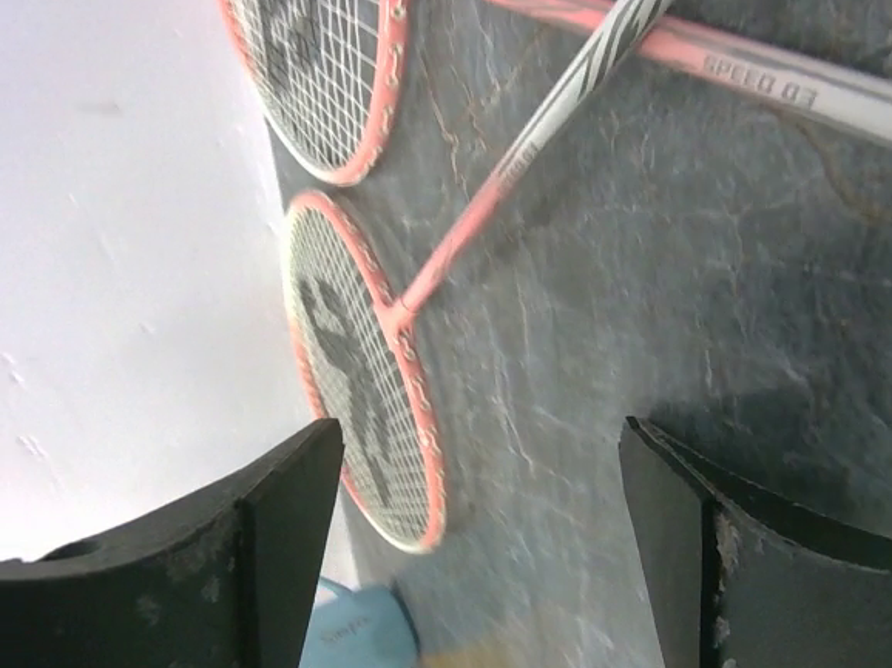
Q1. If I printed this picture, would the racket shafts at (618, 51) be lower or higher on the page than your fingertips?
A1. higher

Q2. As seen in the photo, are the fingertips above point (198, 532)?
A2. yes

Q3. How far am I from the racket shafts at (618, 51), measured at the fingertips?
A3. roughly 0.088 meters

